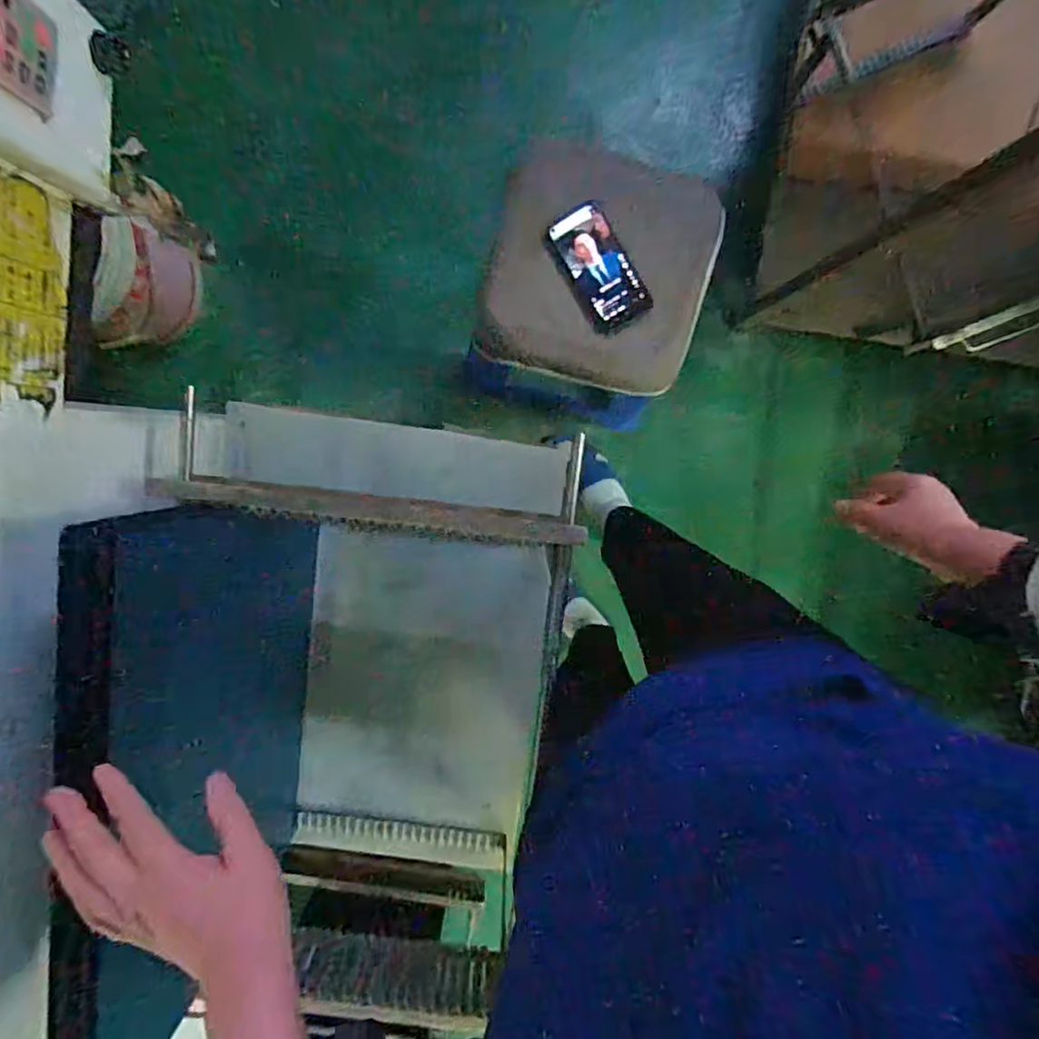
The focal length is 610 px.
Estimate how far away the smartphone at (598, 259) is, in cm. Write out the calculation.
Edges: (565, 214), (628, 325)
Real span parallel to the image plane ~ 17.2 cm
Span in pixels = sqrt((628 - 565)**2 + (325 - 214)**2) = 128 px
Depth = focal length * real span / span in pixels = 610 * 17.2 / 128 = 82.0 cm
